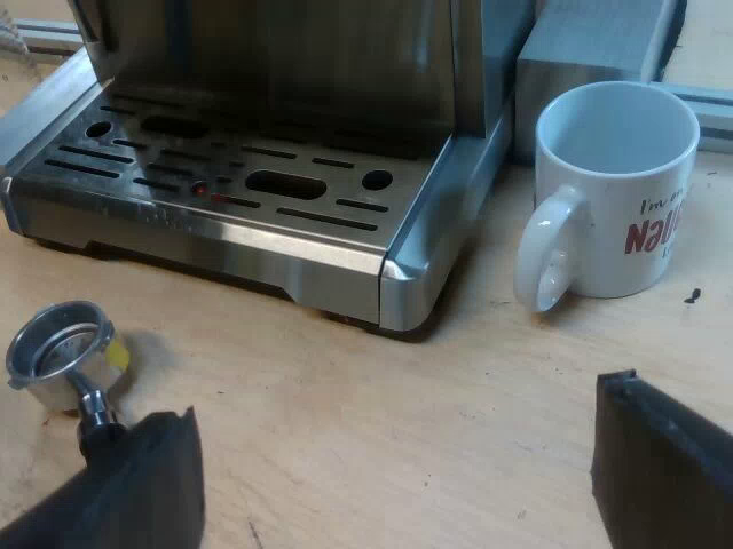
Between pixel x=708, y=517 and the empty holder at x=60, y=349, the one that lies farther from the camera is the empty holder at x=60, y=349.
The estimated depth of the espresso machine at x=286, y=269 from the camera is 41 centimeters.
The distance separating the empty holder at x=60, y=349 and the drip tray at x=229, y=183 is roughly 14 centimeters.
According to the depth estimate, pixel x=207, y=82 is 51 centimeters from the camera.
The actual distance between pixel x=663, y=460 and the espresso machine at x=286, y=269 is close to 33 centimeters.
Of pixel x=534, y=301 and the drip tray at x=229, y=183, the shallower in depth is pixel x=534, y=301.
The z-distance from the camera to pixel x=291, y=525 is 35 centimeters.
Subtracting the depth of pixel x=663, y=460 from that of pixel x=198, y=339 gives 35 centimeters.
